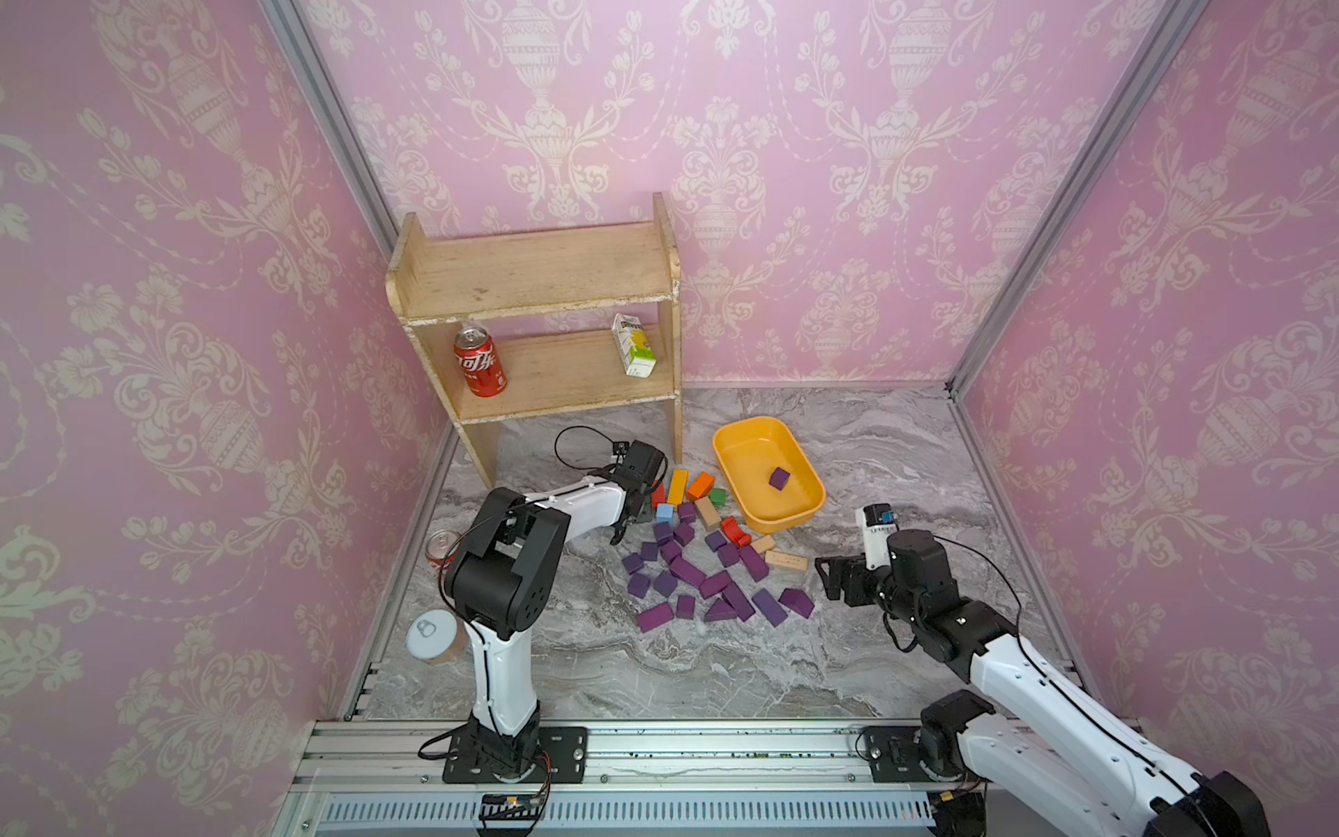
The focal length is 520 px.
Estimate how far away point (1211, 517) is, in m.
0.677
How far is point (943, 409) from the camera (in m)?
1.193
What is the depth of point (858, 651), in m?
0.853
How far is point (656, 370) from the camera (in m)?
0.951
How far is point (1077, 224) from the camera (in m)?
0.904
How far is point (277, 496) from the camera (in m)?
0.716
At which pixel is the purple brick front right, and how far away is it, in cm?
(773, 612), 88.7 cm
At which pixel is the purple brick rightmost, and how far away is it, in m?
(797, 600), 0.880 m
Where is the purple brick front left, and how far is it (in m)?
(647, 619), 0.881 m
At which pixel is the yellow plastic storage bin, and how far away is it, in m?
(766, 466), 1.052 m
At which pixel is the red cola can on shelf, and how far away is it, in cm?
(478, 356), 83.9 cm
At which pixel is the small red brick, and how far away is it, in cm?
(730, 526), 98.9 cm
